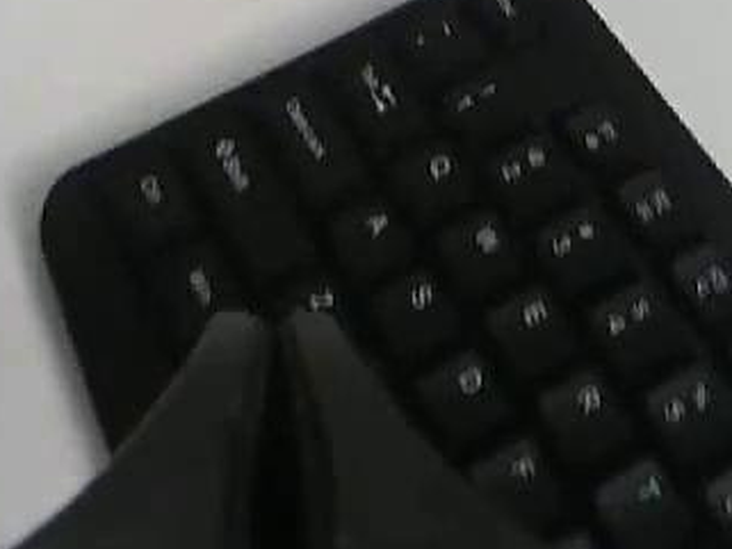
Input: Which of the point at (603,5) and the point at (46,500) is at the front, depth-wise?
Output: The point at (46,500) is closest.
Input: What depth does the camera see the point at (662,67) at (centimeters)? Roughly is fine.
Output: I'd say 28 cm.
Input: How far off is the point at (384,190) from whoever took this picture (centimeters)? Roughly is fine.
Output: Roughly 25 cm.
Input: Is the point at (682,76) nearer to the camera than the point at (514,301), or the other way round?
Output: Going with the point at (514,301).
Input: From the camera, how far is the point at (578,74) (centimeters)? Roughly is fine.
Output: Estimated at 26 cm.
